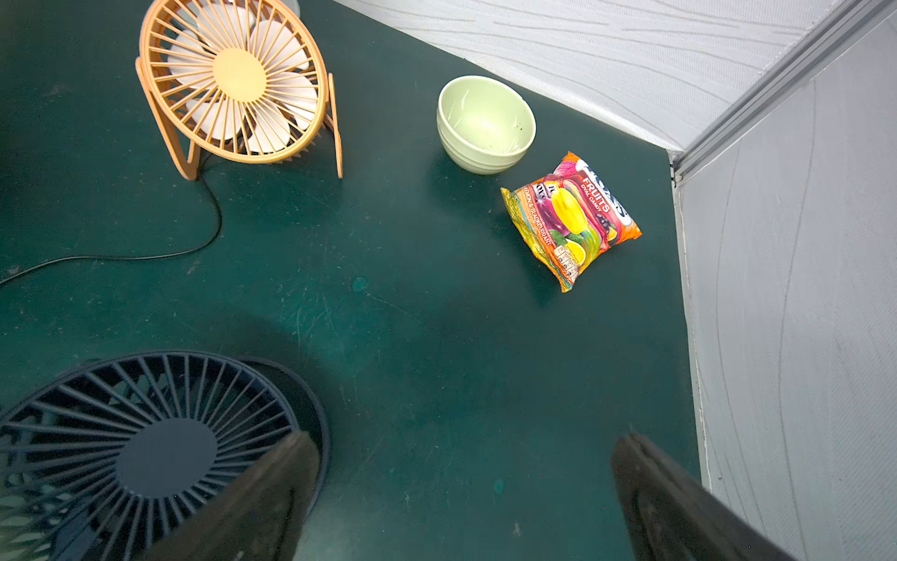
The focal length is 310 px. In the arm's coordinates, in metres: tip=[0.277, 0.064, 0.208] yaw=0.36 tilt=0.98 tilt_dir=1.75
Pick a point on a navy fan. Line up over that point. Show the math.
Navy fan: pixel (145, 447)
Where the gripper would land: (400, 453)
Error right in the picture ≈ -0.135 m
Error up in the picture ≈ 0.002 m
Picture right, in the arm's axes = (cos(yaw), sin(yaw)) = (cos(0.36), sin(0.36)) = (0.936, 0.352)
Picture up, in the arm's axes = (-sin(yaw), cos(yaw)) = (-0.352, 0.936)
Move = error right × picture right + error up × picture up = -0.135 × (0.936, 0.352) + 0.002 × (-0.352, 0.936) = (-0.127, -0.046) m
New position = tip + move = (0.277, 0.064) + (-0.127, -0.046) = (0.150, 0.018) m
Distance to move = √((-0.127)² + (-0.046)²) = 0.135 m
Lined up already (within 0.02 m)? 0.135 ≥ 0.02, so no
